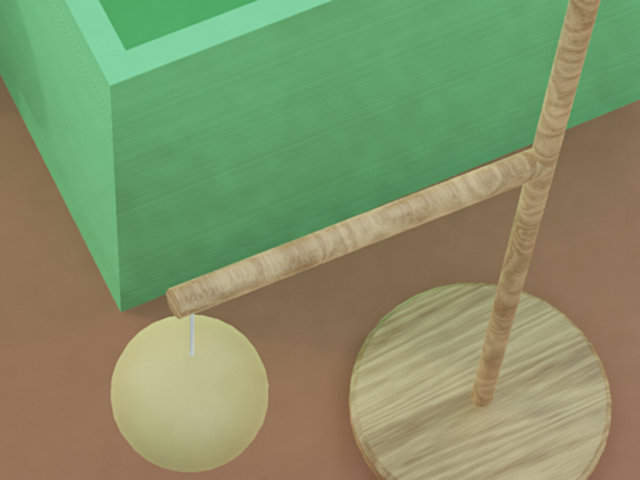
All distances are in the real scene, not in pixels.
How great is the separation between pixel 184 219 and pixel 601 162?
0.248 meters

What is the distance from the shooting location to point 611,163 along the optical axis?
4.282 ft

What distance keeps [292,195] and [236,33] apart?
17.2 centimetres

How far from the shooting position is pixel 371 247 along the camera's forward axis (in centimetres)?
127.3

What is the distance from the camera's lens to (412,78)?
1181 millimetres

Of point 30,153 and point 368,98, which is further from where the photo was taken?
point 30,153

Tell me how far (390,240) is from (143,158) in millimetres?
198

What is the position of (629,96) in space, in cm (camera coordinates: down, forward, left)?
(-7.8, 131.6, -16.9)

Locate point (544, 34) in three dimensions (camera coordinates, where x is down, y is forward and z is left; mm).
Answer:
(-103, 1207, -112)

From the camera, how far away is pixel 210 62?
3.536 ft

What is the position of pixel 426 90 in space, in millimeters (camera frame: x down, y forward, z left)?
(-74, 1198, -53)

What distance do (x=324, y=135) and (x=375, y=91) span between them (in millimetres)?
35

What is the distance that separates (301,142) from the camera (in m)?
1.183

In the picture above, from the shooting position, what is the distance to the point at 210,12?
133.5 centimetres

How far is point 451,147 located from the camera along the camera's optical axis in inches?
49.84

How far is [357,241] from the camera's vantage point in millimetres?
971

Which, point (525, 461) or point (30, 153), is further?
point (30, 153)

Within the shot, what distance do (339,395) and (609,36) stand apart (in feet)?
0.758

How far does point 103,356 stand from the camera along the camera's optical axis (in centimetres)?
123.5

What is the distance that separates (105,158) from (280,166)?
104mm
